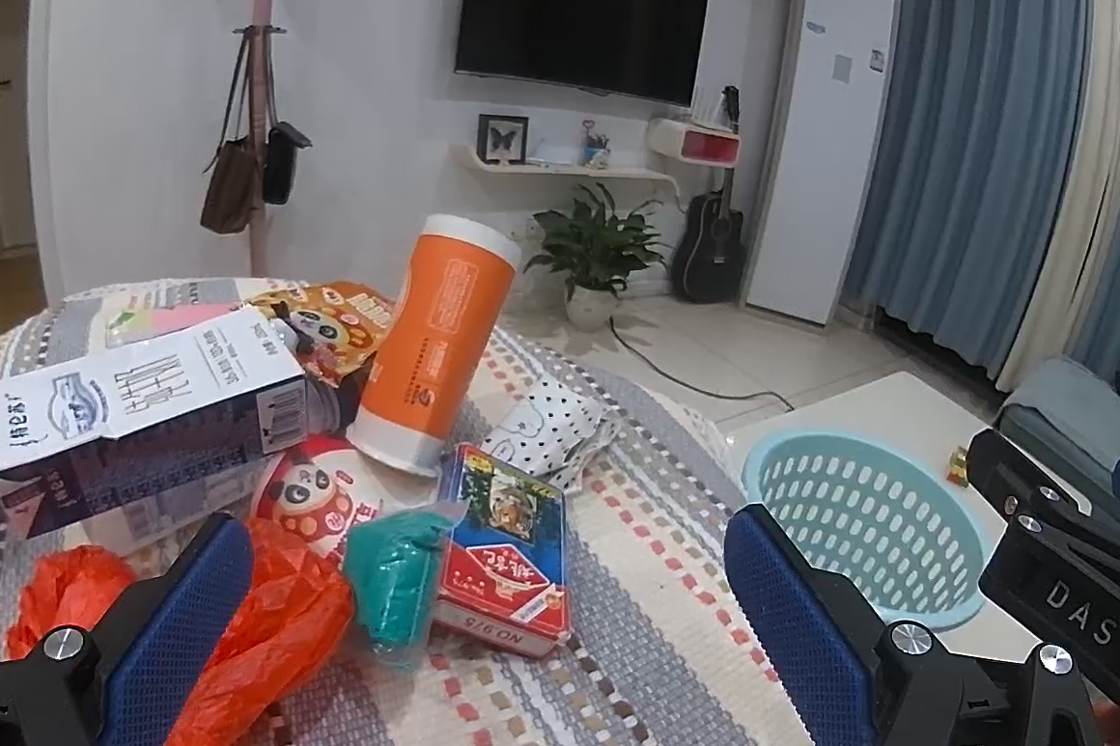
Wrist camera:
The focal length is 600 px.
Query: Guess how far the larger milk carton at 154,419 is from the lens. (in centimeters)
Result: 19.0 cm
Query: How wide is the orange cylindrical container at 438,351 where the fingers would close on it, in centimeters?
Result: 4.3 cm
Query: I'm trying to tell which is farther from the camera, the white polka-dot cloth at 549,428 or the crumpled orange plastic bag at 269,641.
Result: the white polka-dot cloth
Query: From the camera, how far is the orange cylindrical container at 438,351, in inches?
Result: 10.2 in
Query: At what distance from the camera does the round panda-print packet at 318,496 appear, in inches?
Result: 9.2 in
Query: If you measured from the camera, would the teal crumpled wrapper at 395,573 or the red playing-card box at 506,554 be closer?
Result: the teal crumpled wrapper
